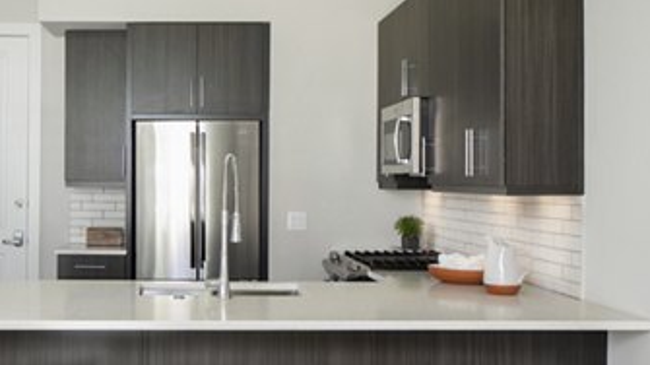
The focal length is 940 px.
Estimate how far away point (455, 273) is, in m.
4.203
